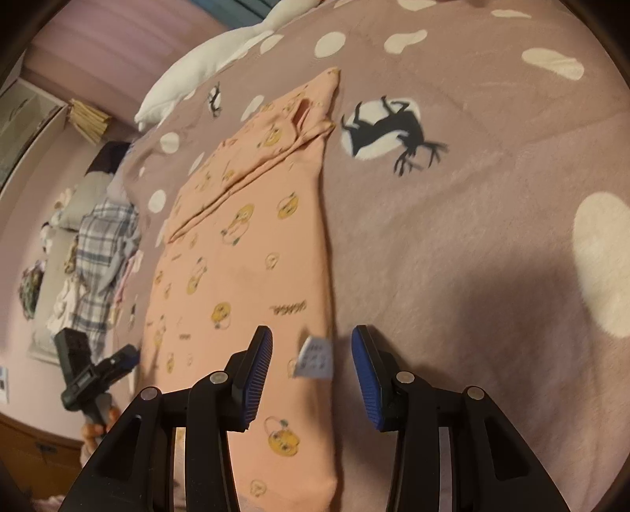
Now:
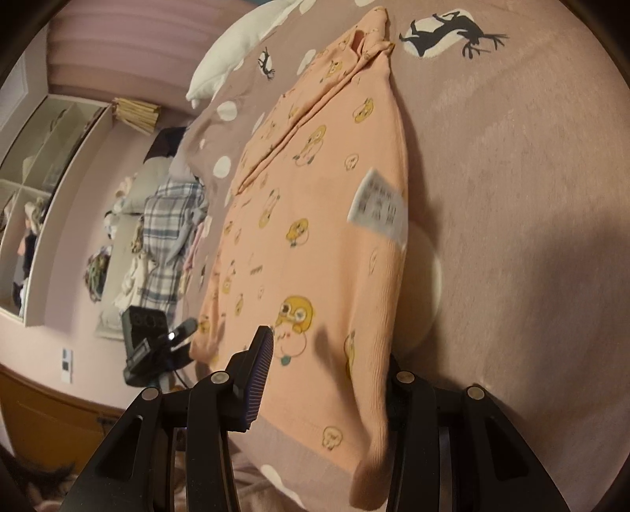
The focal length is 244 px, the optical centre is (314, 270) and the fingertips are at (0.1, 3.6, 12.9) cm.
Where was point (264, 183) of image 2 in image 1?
[193, 243]
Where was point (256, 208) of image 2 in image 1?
[185, 269]
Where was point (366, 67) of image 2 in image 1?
[302, 148]
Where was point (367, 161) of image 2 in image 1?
[286, 267]
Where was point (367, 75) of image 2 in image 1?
[299, 166]
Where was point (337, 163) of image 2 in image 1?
[259, 257]
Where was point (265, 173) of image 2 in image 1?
[195, 231]
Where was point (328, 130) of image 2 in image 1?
[255, 212]
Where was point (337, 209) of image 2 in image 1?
[256, 306]
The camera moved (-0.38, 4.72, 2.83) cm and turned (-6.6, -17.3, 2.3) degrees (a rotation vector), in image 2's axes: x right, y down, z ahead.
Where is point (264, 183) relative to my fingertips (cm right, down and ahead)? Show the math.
In image 1: (193, 243)
Lens distortion: too large to triangulate
Depth: about 29.5 cm
Right of the camera: about -6.5 cm
Down from the camera: about -11.3 cm
Offset = (right, down, depth) - fingertips = (-6.5, -11.3, 29.5) - (0.1, 3.6, 12.9) = (-6.6, -14.9, 16.6) cm
Between the fingers? no
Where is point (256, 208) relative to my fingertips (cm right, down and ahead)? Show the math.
In image 1: (185, 269)
Lens distortion: too large to triangulate
Depth: about 29.0 cm
Right of the camera: about -7.3 cm
Down from the camera: about -7.8 cm
Offset = (right, down, depth) - fingertips = (-7.3, -7.8, 29.0) - (0.1, 3.6, 12.9) = (-7.4, -11.4, 16.1) cm
Between the fingers? no
